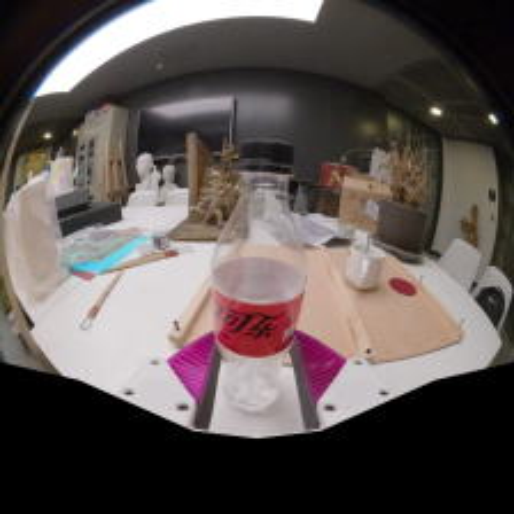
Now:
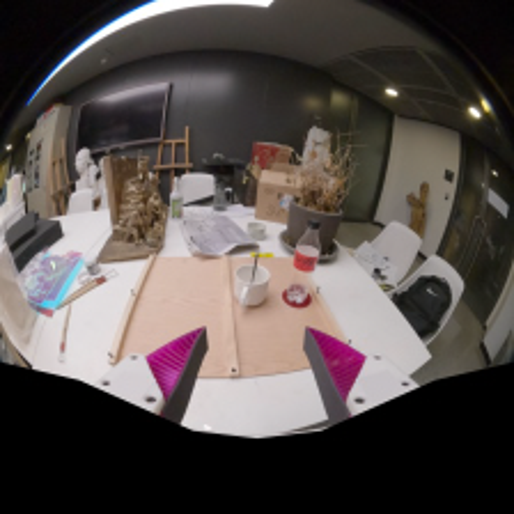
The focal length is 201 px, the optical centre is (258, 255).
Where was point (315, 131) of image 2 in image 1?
[378, 153]
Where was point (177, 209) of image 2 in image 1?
[260, 209]
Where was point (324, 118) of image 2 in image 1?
[383, 141]
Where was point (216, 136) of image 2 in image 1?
hidden
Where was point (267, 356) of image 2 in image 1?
[395, 339]
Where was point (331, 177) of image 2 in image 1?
[414, 177]
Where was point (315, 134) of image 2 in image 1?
[378, 155]
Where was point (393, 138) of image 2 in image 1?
[444, 162]
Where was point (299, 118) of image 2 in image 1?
[361, 140]
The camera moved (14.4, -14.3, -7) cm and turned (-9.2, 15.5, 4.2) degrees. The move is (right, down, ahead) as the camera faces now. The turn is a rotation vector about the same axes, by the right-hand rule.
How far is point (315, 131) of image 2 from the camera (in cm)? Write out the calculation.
Same point in image 1: (378, 153)
Lens distortion: too large to triangulate
Estimated depth ≈ 201.8 cm
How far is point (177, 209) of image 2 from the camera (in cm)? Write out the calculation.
Same point in image 1: (260, 209)
Lens distortion: too large to triangulate
Estimated depth ≈ 95.6 cm
